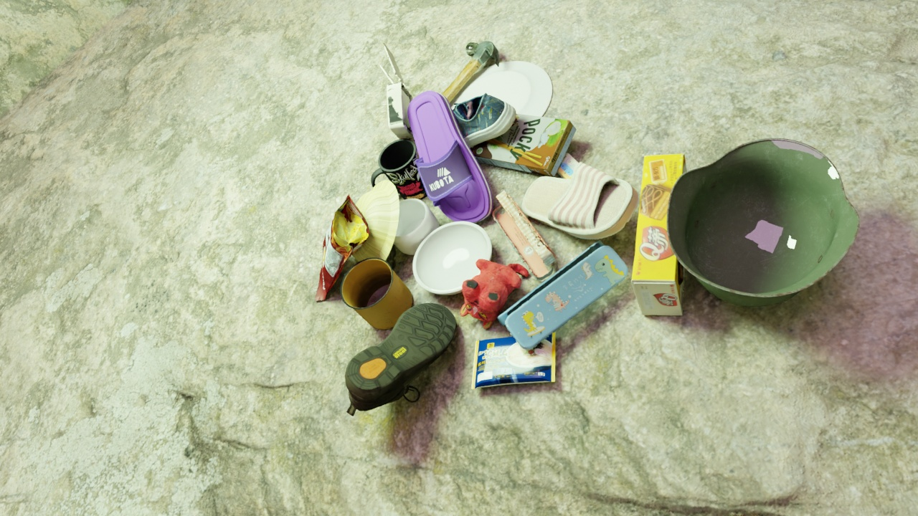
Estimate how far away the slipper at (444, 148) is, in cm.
120.9
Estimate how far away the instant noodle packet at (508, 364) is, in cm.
103.2
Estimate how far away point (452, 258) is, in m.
1.148
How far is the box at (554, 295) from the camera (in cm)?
104.5
